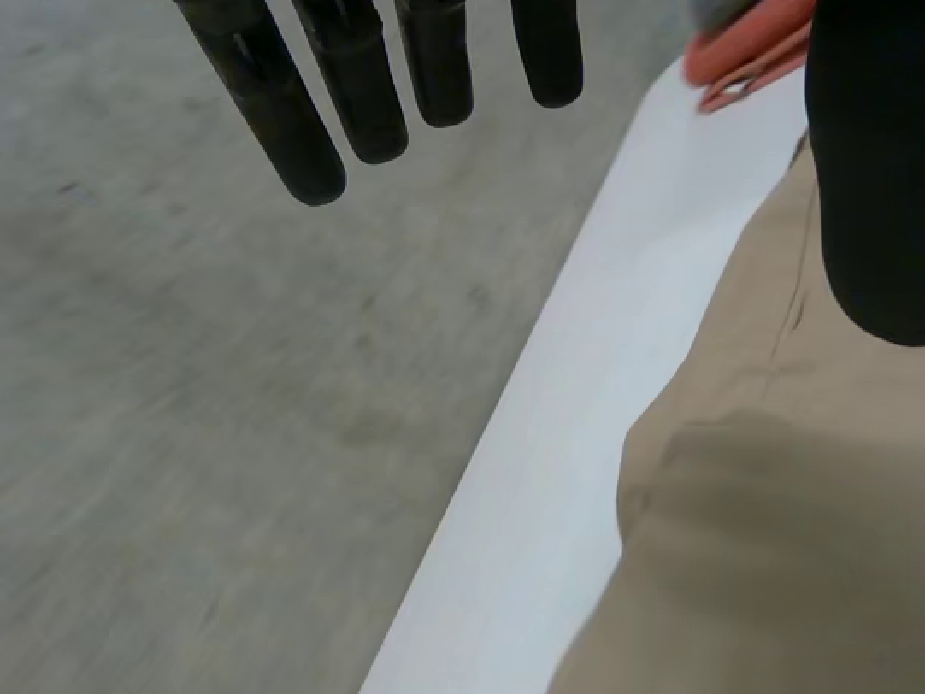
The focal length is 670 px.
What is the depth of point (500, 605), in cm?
46.1
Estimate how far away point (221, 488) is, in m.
0.555
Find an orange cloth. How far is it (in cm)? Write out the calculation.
Location: (765, 41)
Opposite edges: (741, 18), (779, 77)
Size in the image = √((779 − 741)² + (77 − 18)²) = 70 px
Real size ≈ 6.2 cm
Distance from the camera = focal length × real size ÷ size in the image = 670 × 6.2 ÷ 70 = 59.3 cm
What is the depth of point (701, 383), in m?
0.402
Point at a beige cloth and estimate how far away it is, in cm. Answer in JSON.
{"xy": [857, 515], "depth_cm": 27.8}
